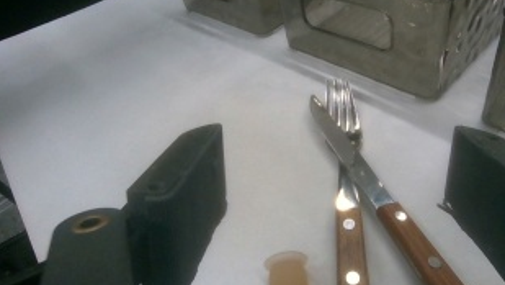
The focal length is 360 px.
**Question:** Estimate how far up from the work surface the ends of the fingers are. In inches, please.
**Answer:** About 3.6 in

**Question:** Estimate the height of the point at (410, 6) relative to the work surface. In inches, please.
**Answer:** About 2.8 in

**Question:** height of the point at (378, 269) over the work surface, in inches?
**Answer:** About 0.0 in

